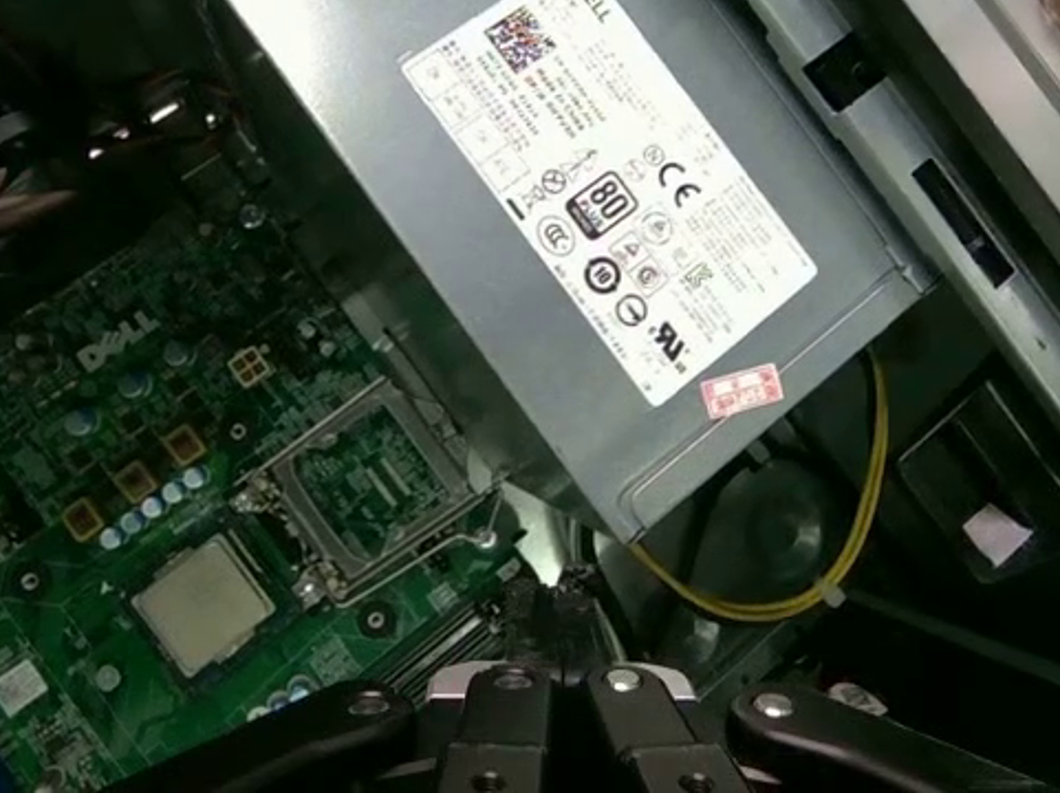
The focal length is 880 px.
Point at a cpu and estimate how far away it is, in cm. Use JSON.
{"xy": [203, 602], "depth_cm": 26.6}
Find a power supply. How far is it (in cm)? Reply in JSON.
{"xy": [611, 157], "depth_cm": 16.4}
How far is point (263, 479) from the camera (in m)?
0.275
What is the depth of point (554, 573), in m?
0.298
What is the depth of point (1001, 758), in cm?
20.6
